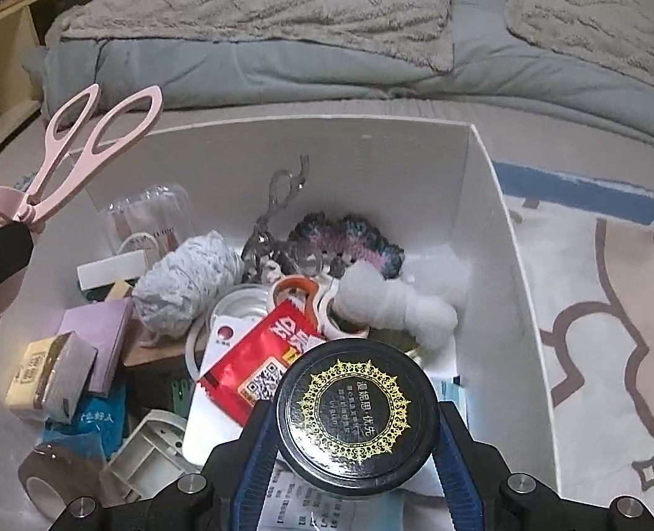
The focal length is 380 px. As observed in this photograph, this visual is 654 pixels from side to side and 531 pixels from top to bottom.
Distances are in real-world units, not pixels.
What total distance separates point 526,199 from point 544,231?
1.45 inches

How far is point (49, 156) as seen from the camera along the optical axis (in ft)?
0.43

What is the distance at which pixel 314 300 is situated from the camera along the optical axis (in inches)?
8.90

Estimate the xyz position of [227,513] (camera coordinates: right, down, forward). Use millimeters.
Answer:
(-22, 50, 66)

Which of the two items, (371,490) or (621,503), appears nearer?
(621,503)

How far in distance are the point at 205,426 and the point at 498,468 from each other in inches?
5.48

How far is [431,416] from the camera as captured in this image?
99 millimetres

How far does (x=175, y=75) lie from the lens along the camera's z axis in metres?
0.53

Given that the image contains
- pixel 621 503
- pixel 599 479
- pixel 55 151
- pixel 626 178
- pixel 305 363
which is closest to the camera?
pixel 621 503

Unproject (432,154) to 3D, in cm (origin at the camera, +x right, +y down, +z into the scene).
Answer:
(6.4, -7.0, 22.5)

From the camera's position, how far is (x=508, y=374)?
0.435 ft

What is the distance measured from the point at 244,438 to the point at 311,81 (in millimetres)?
539

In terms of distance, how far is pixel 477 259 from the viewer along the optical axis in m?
0.20

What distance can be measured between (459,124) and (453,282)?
0.10 metres

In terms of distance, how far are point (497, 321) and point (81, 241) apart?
1.010ft

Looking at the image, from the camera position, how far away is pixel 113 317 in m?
0.22

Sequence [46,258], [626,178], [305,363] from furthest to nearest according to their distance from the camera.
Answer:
[626,178], [46,258], [305,363]

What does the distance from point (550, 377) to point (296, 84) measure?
504 millimetres

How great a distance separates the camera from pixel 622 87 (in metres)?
0.44

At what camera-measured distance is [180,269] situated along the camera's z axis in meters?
0.22

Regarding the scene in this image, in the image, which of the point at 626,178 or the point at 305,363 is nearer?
the point at 305,363

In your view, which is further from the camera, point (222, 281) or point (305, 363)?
point (222, 281)

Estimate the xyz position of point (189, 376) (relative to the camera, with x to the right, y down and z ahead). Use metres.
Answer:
(-0.082, 0.063, 0.210)
